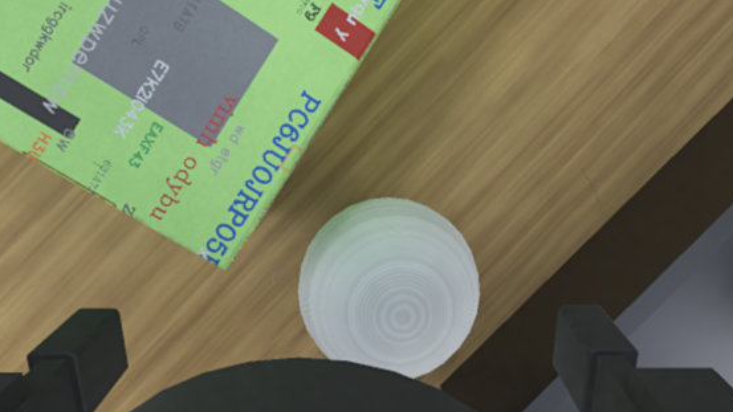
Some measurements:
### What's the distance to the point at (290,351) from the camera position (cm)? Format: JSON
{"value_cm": 19.4}

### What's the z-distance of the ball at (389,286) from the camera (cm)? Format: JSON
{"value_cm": 13.6}

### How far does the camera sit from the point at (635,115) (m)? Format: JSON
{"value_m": 0.195}

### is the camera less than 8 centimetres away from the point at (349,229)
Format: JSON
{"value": false}

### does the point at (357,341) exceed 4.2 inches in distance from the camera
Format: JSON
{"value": true}

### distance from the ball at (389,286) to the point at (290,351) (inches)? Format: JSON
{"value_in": 2.9}

